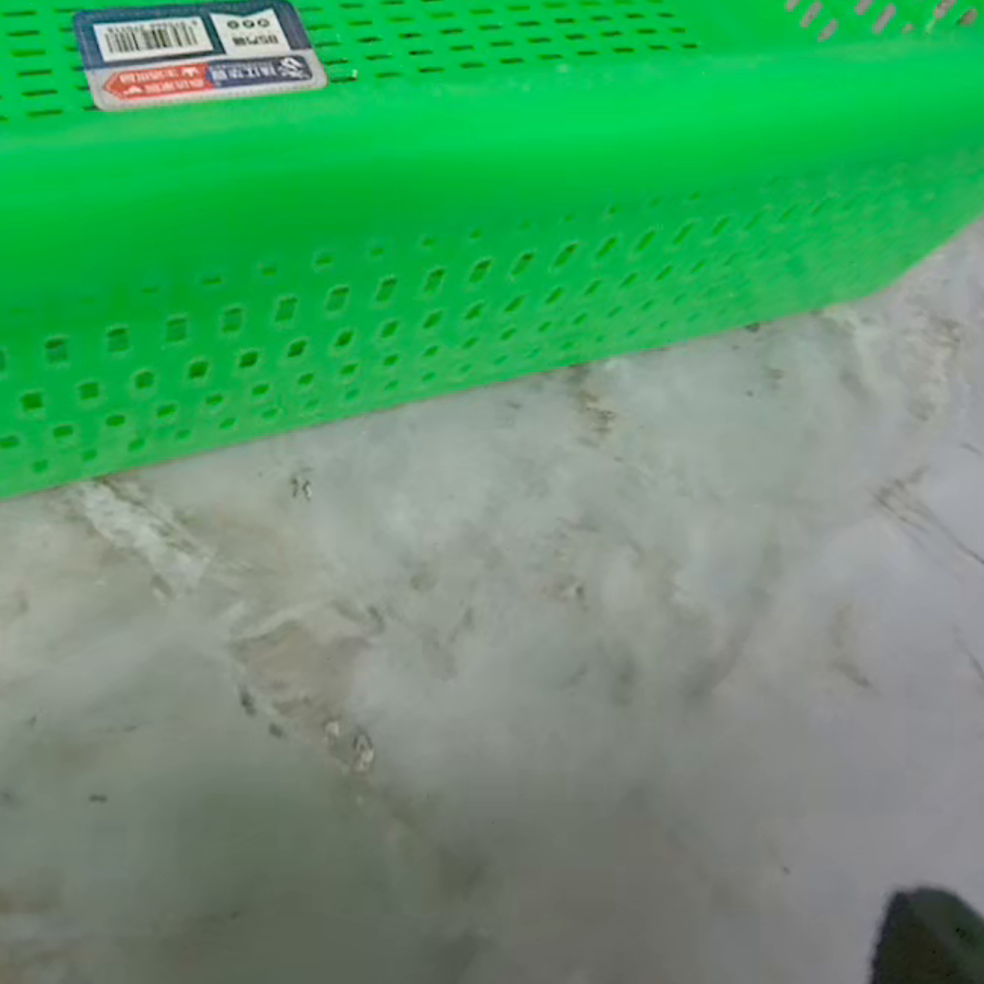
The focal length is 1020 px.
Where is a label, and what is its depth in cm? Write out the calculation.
Pixel: (183, 50)
Edge pixels: (82, 64), (307, 39)
Apparent size = √((307 - 82)² + (64 - 39)²) = 226 px
Actual size ≈ 5.4 cm
Distance = focal length · actual size / apparent size = 1020 · 5.4 / 226 = 24.4 cm
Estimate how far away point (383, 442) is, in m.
0.196
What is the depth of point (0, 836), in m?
0.144
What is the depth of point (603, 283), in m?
0.172
